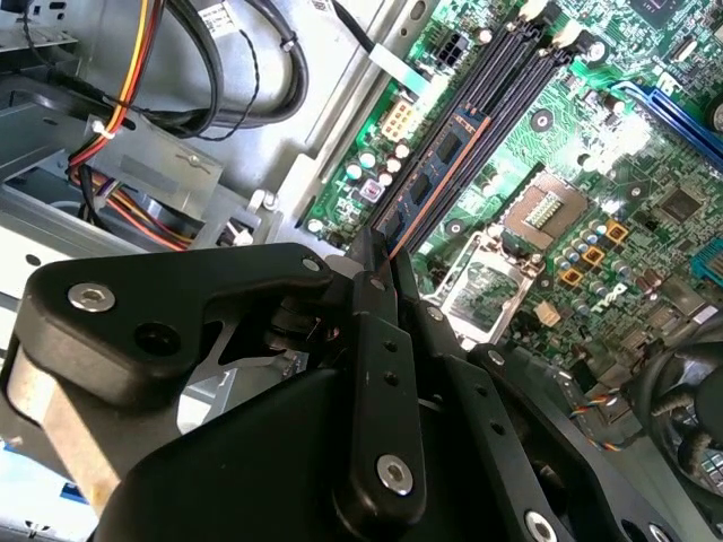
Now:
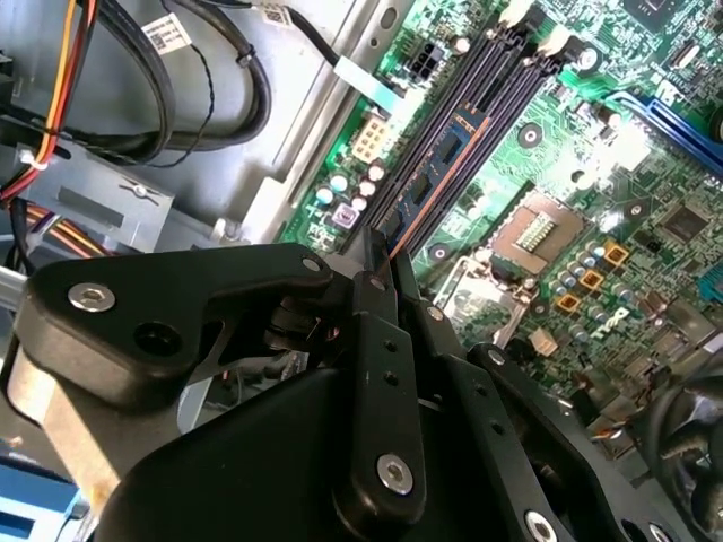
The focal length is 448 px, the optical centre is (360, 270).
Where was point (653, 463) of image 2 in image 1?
[645, 422]
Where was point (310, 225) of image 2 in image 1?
[338, 199]
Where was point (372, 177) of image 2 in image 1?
[398, 155]
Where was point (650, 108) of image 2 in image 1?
[651, 98]
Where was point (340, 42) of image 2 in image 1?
[373, 31]
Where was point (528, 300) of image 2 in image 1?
[534, 274]
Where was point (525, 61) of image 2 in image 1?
[541, 52]
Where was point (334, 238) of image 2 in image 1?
[360, 212]
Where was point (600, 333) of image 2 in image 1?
[600, 307]
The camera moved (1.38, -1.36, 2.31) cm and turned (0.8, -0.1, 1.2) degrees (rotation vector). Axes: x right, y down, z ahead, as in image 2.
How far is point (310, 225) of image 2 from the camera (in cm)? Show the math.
In image 1: (338, 199)
Lens distortion: small
Corrected for the turn = (338, 199) rotated by (-0.8, 0.1, -1.2) degrees = (337, 206)
Parallax in x = 337 − 310 = 27 px
Pixels from centre = 337 − 360 = -23 px
Depth = (focal length × move right − pixels from centre × move ahead) ÷ parallax = (448 × 1.38 − (-23) × 2.31) ÷ 27 = (618.24 − (-53.13)) ÷ 27 = 671.37 ÷ 27 = 24.9 cm
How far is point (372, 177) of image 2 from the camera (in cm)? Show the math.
In image 1: (398, 155)
Lens distortion: small
Corrected for the turn = (398, 155) rotated by (-0.8, 0.1, -1.2) degrees = (396, 161)
Parallax in x = 396 − 372 = 24 px
Pixels from centre = 396 − 360 = 36 px
Depth = (focal length × move right − pixels from centre × move ahead) ÷ parallax = (448 × 1.38 − 36 × 2.31) ÷ 24 = (618.24 − 83.16) ÷ 24 = 535.08 ÷ 24 = 22.3 cm
